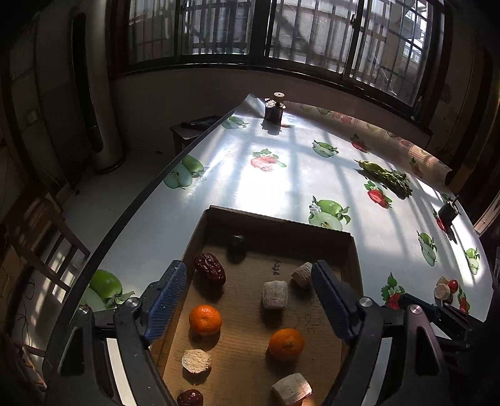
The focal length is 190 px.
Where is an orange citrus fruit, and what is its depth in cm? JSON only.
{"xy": [205, 320], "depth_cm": 15.9}
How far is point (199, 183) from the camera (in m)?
0.327
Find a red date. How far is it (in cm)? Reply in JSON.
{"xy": [207, 264], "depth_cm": 20.3}
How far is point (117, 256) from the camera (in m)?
0.200
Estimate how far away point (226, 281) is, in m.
0.215
